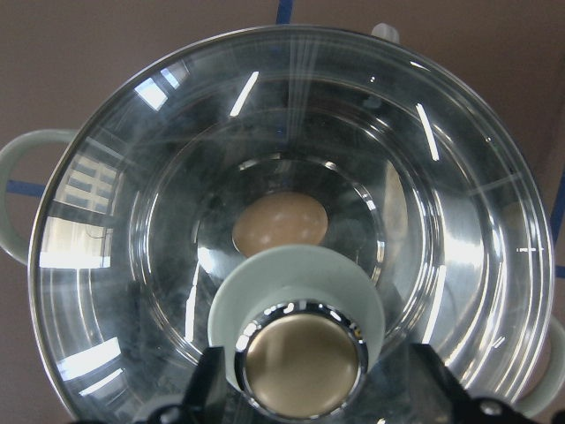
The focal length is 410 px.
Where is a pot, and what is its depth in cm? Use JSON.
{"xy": [144, 150], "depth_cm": 21.3}
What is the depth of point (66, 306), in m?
0.196
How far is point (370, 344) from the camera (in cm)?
15.9
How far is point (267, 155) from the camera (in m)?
0.267
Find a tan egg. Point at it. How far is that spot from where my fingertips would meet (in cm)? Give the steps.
Where the fingertips would meet: pixel (315, 362), depth ≈ 16.0 cm
Tan egg: pixel (287, 216), depth ≈ 25.3 cm
Forward = object depth − fingertip depth = 25.3 − 16.0 = 9.3 cm
Right of the fingertips ≈ -1.1 cm
Down from the fingertips ≈ -5.5 cm
Straight-line distance = √(forward² + right² + down²) = √(9.3² + (-1.1)² + (-5.5)²) = 10.9 cm
